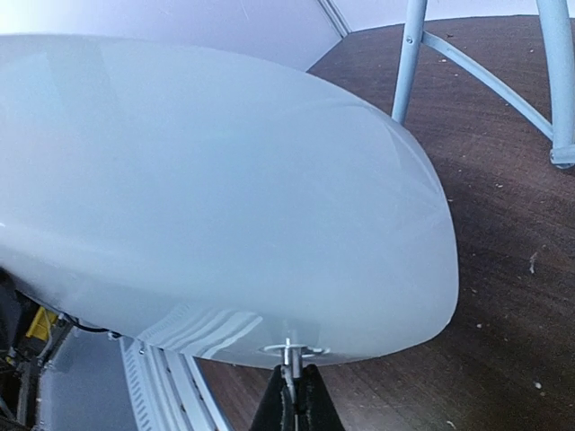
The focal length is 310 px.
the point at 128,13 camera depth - 47 centimetres
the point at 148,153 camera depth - 6 centimetres
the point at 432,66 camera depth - 39 centimetres
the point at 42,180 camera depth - 5 centimetres
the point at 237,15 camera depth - 60 centimetres
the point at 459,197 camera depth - 25 centimetres
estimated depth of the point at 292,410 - 7 centimetres
